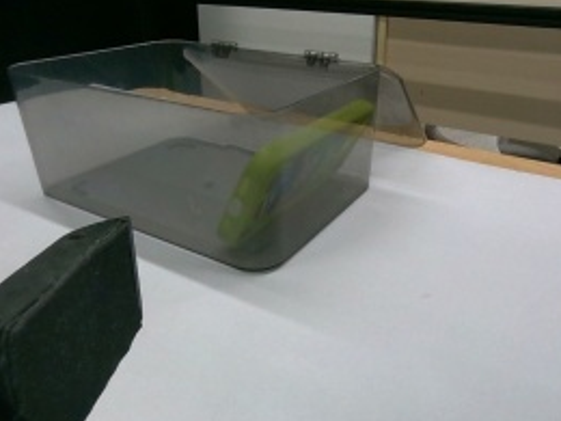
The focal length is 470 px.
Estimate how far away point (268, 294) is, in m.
0.27
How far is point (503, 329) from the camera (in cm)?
24.1
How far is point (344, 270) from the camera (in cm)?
28.6
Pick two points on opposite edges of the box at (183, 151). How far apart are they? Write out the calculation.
Actual size ≈ 25.3 cm
Endpoints: (29, 138), (369, 168)
Apparent size = √((369 − 29)² + (168 − 138)²) = 341 px
